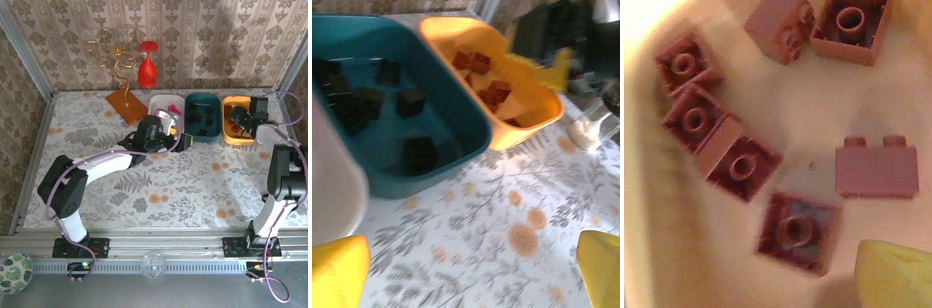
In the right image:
Question: Project the fingertip-to-brown legos near 739,162 vector onto the approach axis: how long is it in millimeters? Tell me briefly.
Answer: Approximately 88 mm.

Question: Side offset from my fingertips to the brown legos near 739,162 in millimeters? Tell me briefly.
Answer: Close to 5 mm to the right.

